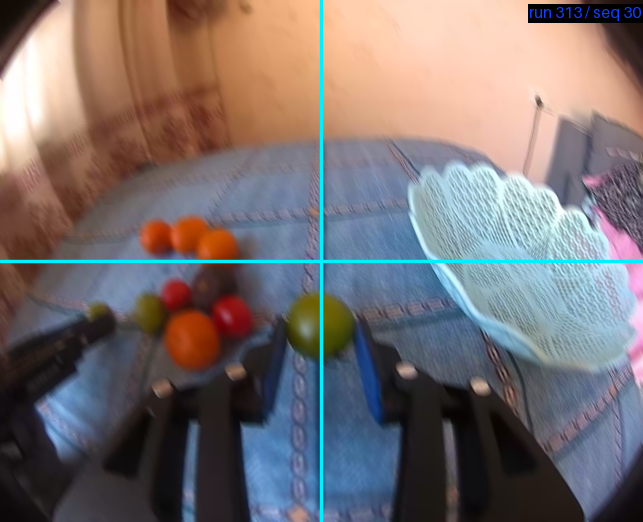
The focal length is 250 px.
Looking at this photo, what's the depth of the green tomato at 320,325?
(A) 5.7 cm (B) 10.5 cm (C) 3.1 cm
B
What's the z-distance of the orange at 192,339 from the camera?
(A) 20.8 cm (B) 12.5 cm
B
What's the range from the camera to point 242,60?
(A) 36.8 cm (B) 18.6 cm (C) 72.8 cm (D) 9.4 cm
C
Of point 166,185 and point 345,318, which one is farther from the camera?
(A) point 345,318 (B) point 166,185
B
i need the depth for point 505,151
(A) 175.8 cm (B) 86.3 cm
B
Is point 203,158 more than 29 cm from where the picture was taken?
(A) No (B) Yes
B
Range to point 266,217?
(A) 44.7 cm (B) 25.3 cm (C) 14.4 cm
B
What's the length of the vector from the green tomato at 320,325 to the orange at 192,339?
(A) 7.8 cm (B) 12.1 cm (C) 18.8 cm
A
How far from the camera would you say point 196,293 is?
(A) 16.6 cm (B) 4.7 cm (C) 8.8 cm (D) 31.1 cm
A
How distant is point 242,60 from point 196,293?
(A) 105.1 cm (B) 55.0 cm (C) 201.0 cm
A
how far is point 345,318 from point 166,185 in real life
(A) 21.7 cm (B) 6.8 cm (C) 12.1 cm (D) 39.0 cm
D
